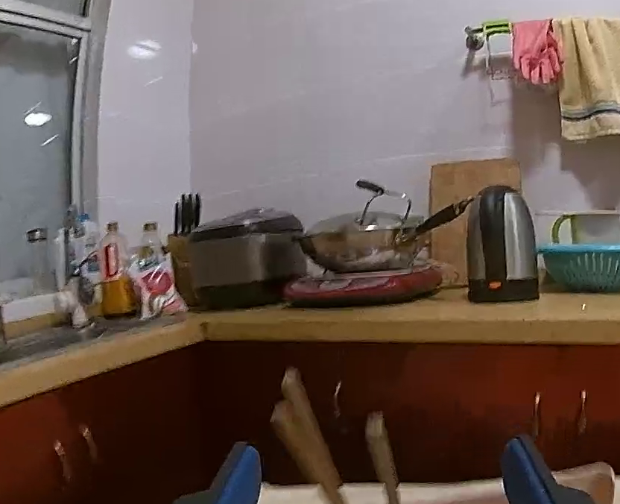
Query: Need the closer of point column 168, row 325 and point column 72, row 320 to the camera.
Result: point column 168, row 325
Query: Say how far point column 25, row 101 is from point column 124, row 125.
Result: roughly 40.1 cm
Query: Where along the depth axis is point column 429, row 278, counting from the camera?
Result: roughly 101.9 cm
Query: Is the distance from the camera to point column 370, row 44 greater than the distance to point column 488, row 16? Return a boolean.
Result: true
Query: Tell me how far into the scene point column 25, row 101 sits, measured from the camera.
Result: roughly 133.4 cm
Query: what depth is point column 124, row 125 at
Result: roughly 148.6 cm
